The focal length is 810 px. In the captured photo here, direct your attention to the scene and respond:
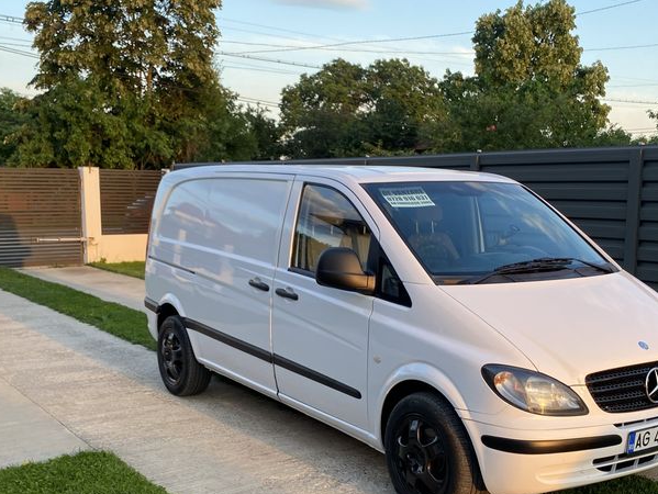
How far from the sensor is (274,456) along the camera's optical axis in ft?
17.1

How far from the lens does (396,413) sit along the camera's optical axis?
422 centimetres

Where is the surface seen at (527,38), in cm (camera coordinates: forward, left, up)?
(3812, -936, 974)

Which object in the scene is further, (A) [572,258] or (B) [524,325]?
(A) [572,258]

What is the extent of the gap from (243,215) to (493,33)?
1432 inches

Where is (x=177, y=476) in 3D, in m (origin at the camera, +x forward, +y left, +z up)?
(4.84, 0.91, -1.39)

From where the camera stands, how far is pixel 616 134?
2366 centimetres

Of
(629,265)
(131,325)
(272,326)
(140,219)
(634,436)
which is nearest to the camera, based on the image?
(634,436)

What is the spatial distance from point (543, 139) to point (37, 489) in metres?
20.2

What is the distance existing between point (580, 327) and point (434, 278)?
812 millimetres

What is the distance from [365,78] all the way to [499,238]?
61.7 meters

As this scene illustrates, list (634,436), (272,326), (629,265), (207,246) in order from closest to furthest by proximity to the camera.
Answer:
(634,436)
(272,326)
(207,246)
(629,265)

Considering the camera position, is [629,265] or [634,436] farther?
[629,265]

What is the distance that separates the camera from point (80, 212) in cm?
1827

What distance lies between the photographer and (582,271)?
4.77 m

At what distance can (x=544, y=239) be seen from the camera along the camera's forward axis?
5068mm

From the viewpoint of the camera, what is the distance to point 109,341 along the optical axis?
9.14 meters

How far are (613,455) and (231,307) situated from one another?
2.99 m

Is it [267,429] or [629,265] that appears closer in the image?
[267,429]

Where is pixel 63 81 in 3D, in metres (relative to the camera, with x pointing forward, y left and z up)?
(27.35, 8.64, 5.35)

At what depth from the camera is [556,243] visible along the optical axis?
200 inches

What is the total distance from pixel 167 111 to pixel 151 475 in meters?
28.5

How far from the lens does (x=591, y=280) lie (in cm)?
463
